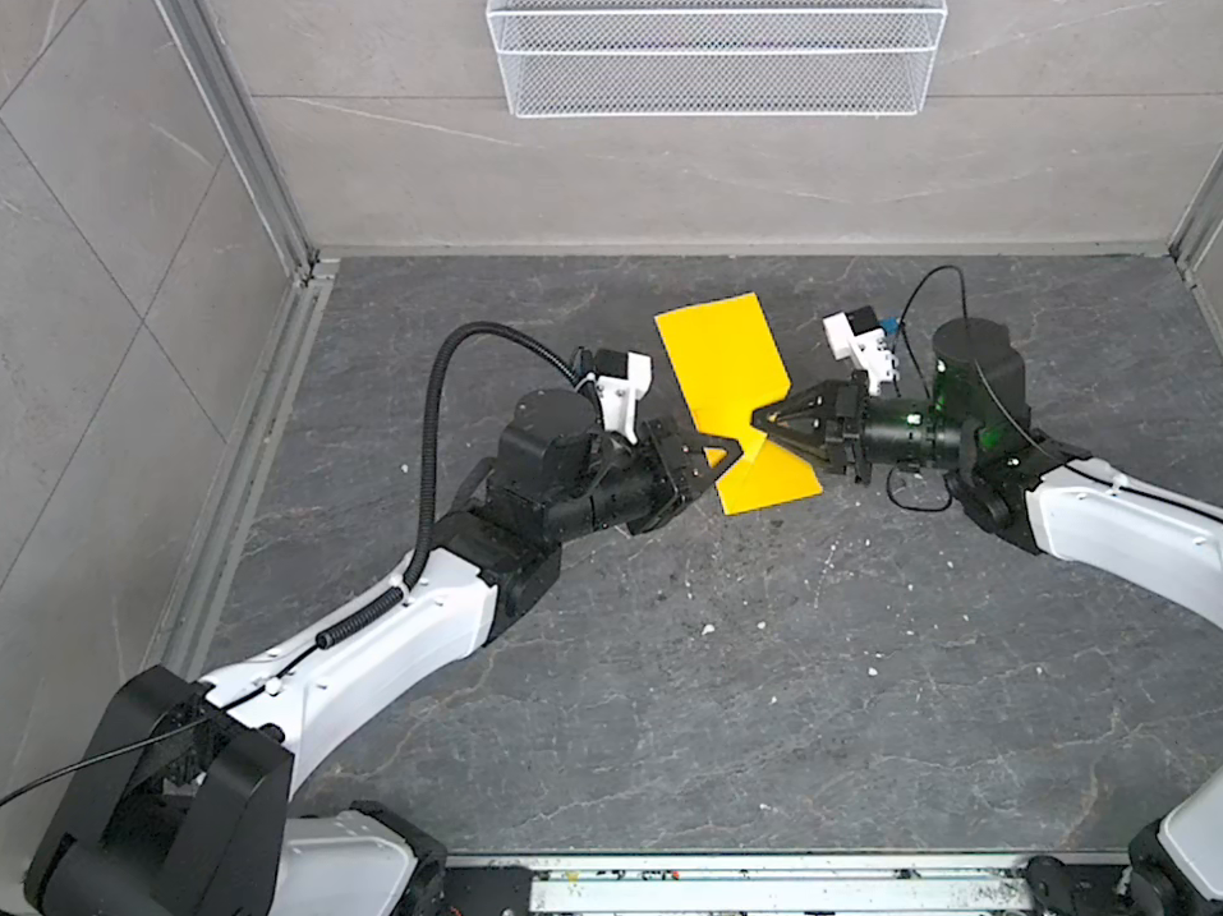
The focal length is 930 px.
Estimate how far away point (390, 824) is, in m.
0.662
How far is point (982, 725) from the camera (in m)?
0.852
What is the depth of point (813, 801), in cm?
80.9
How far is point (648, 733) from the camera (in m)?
0.844
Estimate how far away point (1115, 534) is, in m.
0.594
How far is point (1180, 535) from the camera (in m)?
0.549
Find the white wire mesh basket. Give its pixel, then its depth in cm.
(836, 42), 90.4 cm
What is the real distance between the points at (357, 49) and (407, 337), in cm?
34.2
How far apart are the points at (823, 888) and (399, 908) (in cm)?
33.7
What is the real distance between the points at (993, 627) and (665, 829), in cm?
36.4
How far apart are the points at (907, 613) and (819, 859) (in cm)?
23.9
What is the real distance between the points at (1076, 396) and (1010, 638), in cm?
32.6
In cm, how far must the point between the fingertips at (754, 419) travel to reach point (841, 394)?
9.8
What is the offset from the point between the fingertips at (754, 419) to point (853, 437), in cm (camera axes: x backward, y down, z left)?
8.3, 0.6, -7.3
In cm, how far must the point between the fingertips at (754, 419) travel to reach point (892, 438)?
12.5
